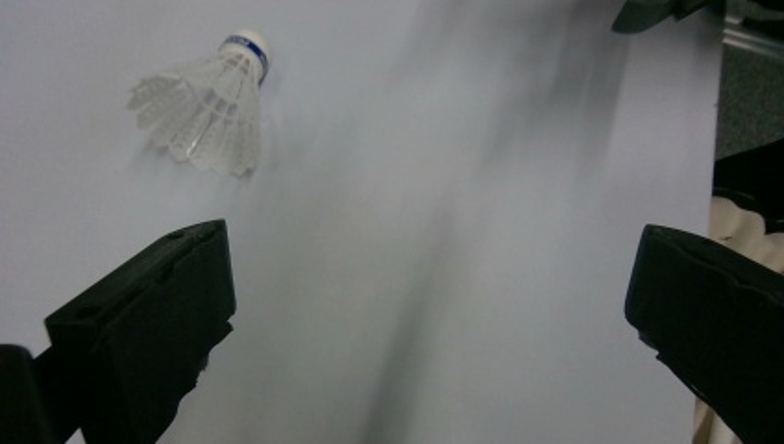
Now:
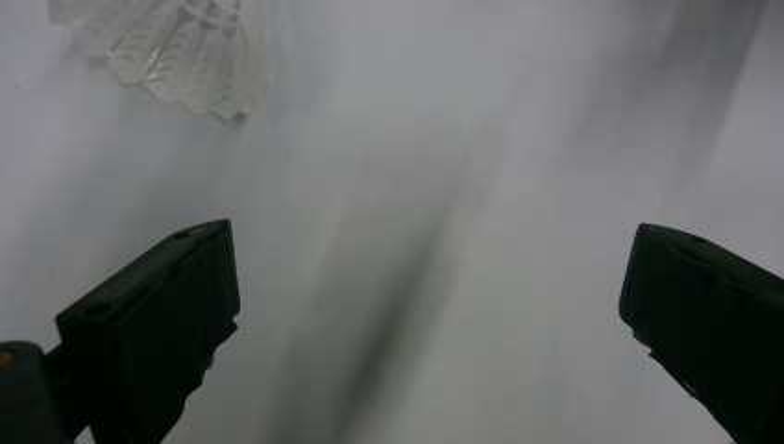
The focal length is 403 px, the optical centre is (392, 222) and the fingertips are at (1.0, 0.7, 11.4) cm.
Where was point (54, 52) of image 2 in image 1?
[138, 149]
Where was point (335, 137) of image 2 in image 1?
[313, 179]
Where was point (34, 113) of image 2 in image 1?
[124, 185]
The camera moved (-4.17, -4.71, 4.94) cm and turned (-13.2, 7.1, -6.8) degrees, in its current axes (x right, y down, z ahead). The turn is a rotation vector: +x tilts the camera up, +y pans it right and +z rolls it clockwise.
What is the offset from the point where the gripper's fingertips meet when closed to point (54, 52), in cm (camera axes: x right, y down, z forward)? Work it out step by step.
Same point in image 1: (138, 149)
Lens distortion: small
Without the rotation = (138, 149) rotated by (13.2, -7.1, 6.8) degrees = (54, -5)
Disparity in y = -5 − 52 = -57 px
Pixels from centre = -5 − 222 = -227 px
Depth = (focal length × move down − pixels from centre × move ahead) ÷ disparity = (403 × (-4.71) − (-227) × 4.94) ÷ (-57) = (-1898.13 − (-1121.38)) ÷ (-57) = -776.75 ÷ (-57) = 13.6 cm
Right of the camera = (x − centre x) × depth ÷ focal length = (54 − 392) × 13.6 ÷ 403 = -11.4 cm
Down from the camera = (y − centre y) × depth ÷ focal length = (52 − 222) × 13.6 ÷ 403 = -5.7 cm
Offset = (right, down, depth) − fingertips = (-11.4, -5.7, 13.6) − (1.0, 0.7, 11.4) = (-12.4, -6.4, 2.2) cm
Would closing now pinch that exact spot? no
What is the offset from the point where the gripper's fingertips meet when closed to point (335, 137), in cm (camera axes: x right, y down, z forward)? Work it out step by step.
Same point in image 1: (313, 179)
Lens distortion: small
Without the rotation = (313, 179) rotated by (13.2, -7.1, 6.8) degrees = (265, 65)
Disparity in y = 65 − 137 = -72 px
Pixels from centre = 65 − 222 = -157 px
Depth = (focal length × move down − pixels from centre × move ahead) ÷ disparity = (403 × (-4.71) − (-157) × 4.94) ÷ (-72) = (-1898.13 − (-775.58)) ÷ (-72) = -1122.55 ÷ (-72) = 15.6 cm
Right of the camera = (x − centre x) × depth ÷ focal length = (335 − 392) × 15.6 ÷ 403 = -2.2 cm
Down from the camera = (y − centre y) × depth ÷ focal length = (137 − 222) × 15.6 ÷ 403 = -3.3 cm
Offset = (right, down, depth) − fingertips = (-2.2, -3.3, 15.6) − (1.0, 0.7, 11.4) = (-3.2, -4.0, 4.2) cm
Would closing now pinch that exact spot? no
